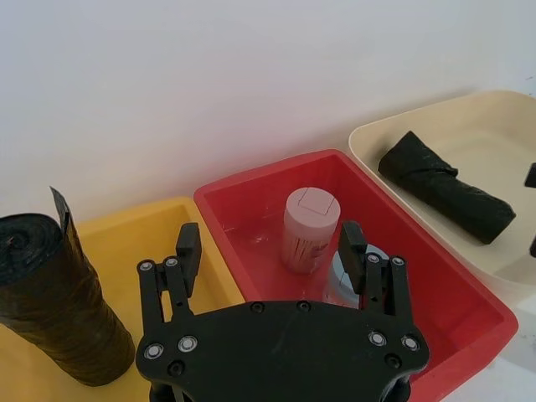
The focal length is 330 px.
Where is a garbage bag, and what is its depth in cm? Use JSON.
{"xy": [444, 187], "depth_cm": 43.3}
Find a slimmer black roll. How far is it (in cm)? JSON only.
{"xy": [59, 302], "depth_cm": 17.0}
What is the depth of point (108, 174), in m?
0.29
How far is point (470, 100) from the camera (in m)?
0.53
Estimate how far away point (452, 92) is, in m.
0.53
